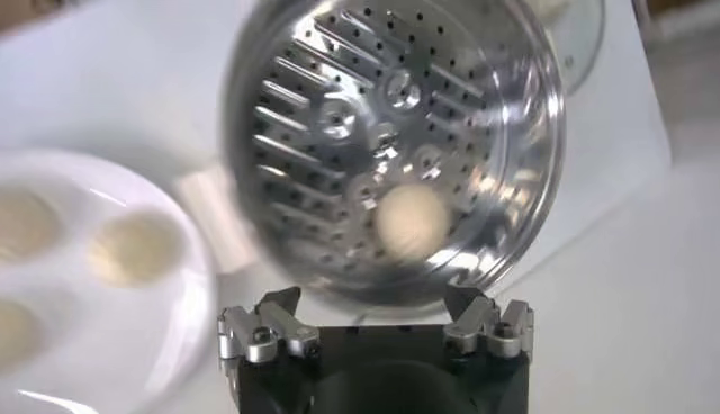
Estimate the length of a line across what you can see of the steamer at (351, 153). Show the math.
True size ≈ 28.7 cm
Opposite edges: (227, 153), (561, 153)
Size in the image = 561 - 227 = 334 px
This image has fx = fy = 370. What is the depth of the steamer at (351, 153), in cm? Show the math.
Depth = focal length * true size / size in the image = 370 * 28.7 / 334 = 31.8 cm
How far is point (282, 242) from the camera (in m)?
0.332
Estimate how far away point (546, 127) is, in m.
0.333
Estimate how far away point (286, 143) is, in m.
0.326
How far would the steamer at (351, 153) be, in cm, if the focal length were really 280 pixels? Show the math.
Depth = focal length * true size / size in the image = 280 * 28.7 / 334 = 24.1 cm
